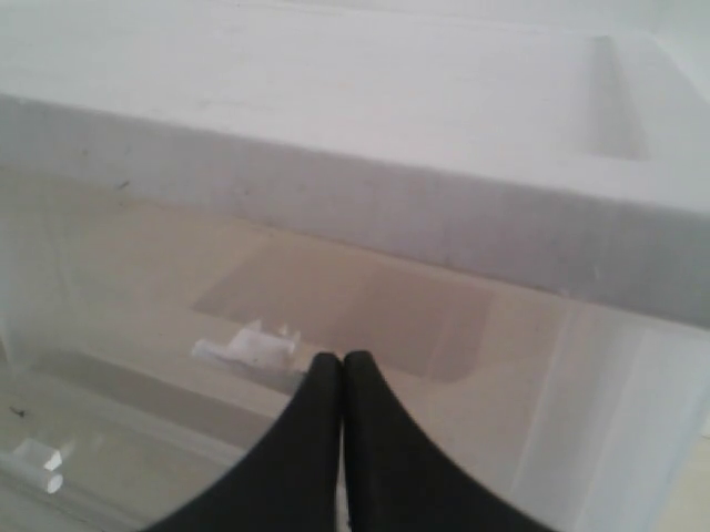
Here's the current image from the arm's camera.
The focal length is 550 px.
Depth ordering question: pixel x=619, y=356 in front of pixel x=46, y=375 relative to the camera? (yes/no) yes
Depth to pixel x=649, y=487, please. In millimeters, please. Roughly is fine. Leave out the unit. 113
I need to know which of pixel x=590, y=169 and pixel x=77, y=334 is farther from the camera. pixel x=77, y=334
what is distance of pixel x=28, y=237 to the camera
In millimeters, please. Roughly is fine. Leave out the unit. 156
